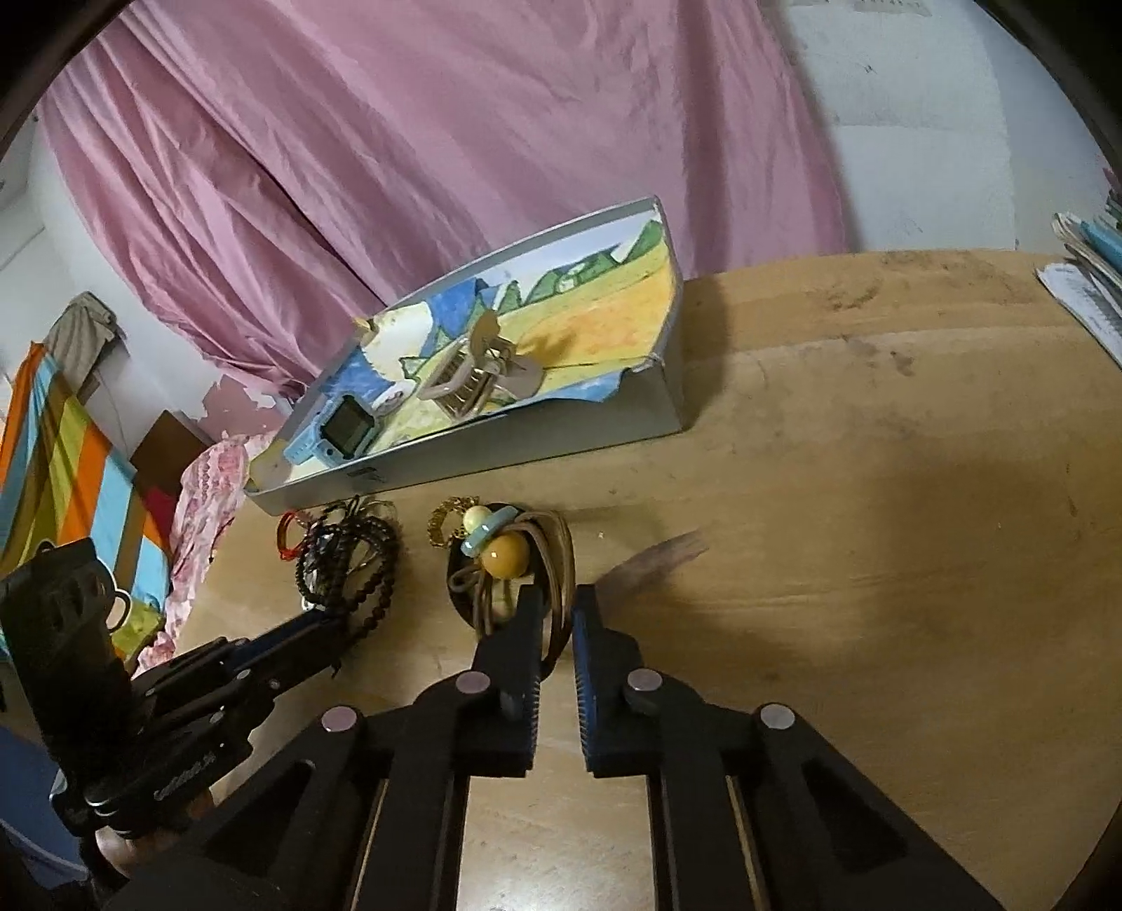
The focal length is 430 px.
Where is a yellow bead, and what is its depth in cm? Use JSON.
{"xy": [504, 558], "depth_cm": 15.1}
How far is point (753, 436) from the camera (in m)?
0.149
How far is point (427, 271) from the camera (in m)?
0.784
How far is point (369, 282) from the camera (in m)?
0.756
